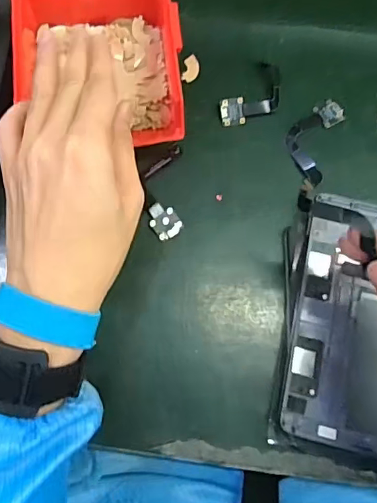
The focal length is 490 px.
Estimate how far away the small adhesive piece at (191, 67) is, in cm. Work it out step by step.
Edge pixels: (192, 54), (189, 83)
True span ~ 2.6 cm
Apparent span = sqrt((192 - 189)**2 + (83 - 54)**2) = 29 px
Depth = focal length * true span / apparent span = 490 * 2.6 / 29 = 43.9 cm
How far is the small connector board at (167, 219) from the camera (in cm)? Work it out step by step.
Edge pixels: (152, 204), (175, 237)
True span ~ 3.1 cm
Apparent span = sqrt((175 - 152)**2 + (237 - 204)**2) = 40 px
Depth = focal length * true span / apparent span = 490 * 3.1 / 40 = 38.0 cm
